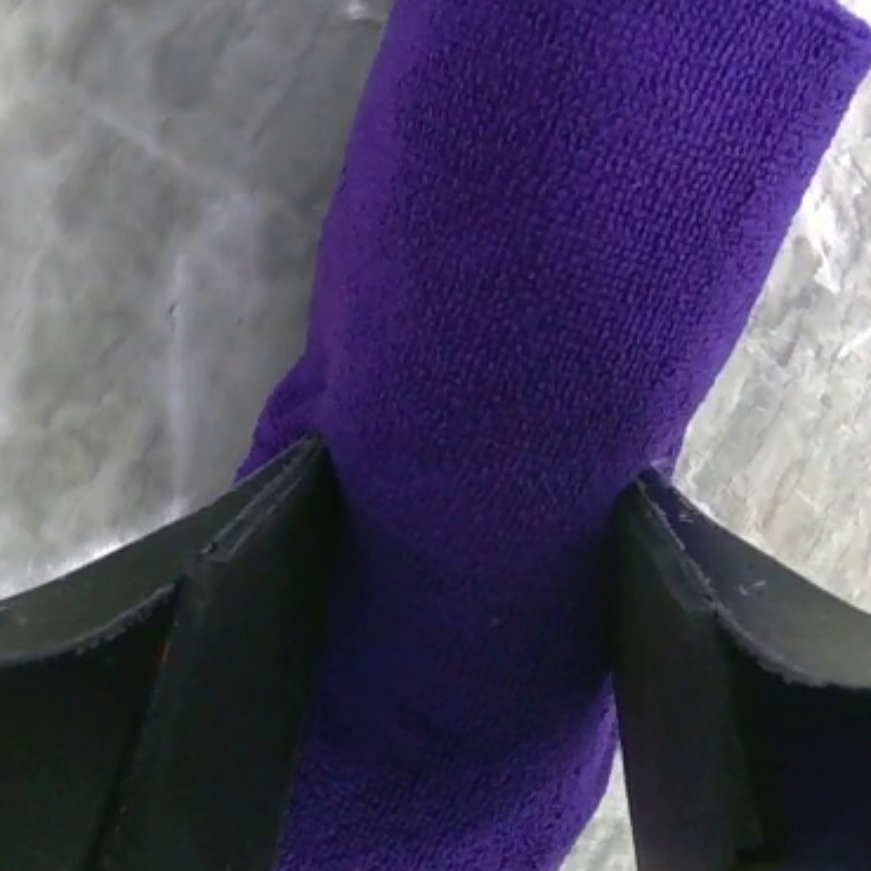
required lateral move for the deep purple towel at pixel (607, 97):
Right
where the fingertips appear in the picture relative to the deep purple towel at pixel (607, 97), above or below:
Below
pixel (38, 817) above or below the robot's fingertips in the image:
Below
